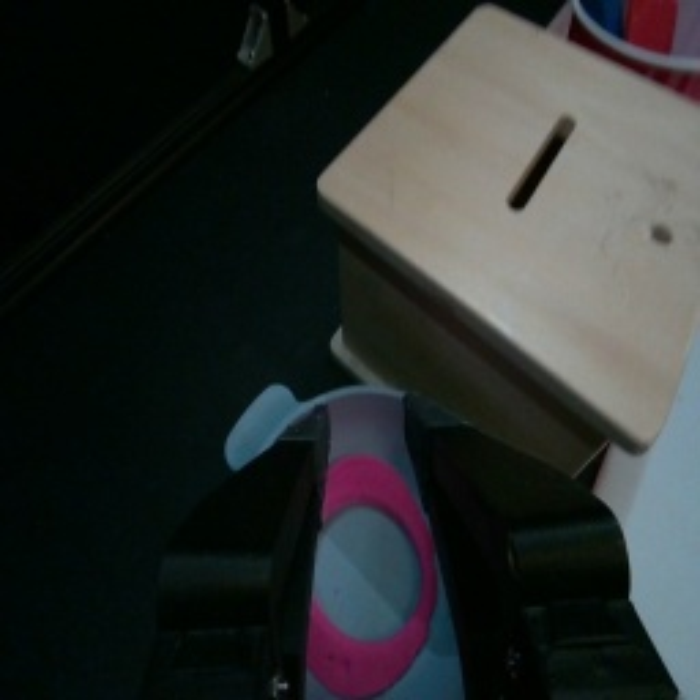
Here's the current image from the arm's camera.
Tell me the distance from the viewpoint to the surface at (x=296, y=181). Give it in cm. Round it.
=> approximately 33 centimeters
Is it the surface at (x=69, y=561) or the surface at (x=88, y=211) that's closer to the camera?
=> the surface at (x=69, y=561)
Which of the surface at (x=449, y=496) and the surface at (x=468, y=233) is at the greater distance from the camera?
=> the surface at (x=468, y=233)
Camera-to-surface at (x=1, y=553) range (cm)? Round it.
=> approximately 23 centimeters
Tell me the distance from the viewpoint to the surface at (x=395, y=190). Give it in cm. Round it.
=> approximately 18 centimeters
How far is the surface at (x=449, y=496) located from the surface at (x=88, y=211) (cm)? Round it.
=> approximately 32 centimeters
